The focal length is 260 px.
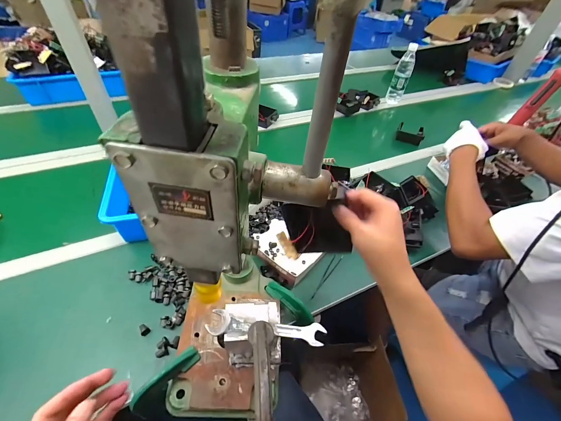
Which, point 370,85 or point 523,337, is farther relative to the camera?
point 370,85

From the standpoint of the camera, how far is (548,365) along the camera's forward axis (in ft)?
2.04

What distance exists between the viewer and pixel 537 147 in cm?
83.7

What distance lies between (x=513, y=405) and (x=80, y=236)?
166.2 cm

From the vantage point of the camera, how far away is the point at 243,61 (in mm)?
231

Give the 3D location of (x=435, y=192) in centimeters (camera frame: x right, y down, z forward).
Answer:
(47.0, -5.4, 79.4)

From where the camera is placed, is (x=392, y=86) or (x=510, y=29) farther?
(x=510, y=29)

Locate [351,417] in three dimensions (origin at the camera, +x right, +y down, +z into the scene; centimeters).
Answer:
(23.4, 68.2, 86.3)

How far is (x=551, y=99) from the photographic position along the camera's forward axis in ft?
3.24

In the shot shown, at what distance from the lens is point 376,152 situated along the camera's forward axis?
129.8cm

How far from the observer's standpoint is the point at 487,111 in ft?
5.02

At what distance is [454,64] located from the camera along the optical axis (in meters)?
1.41

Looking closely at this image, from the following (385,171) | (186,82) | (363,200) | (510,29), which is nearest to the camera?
(186,82)

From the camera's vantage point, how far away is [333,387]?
2.793 ft

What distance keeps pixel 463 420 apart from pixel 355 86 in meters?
1.66

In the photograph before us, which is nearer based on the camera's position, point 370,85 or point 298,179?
point 298,179

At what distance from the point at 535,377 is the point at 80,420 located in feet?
4.55

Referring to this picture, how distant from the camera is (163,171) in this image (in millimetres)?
158

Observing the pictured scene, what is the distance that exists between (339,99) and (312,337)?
94.3 centimetres

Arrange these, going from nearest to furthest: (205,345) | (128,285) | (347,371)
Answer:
(205,345), (128,285), (347,371)

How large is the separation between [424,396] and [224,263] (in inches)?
12.34

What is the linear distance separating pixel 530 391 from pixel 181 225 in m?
1.44

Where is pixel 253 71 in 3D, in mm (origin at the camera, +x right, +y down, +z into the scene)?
(-24, -124, 234)
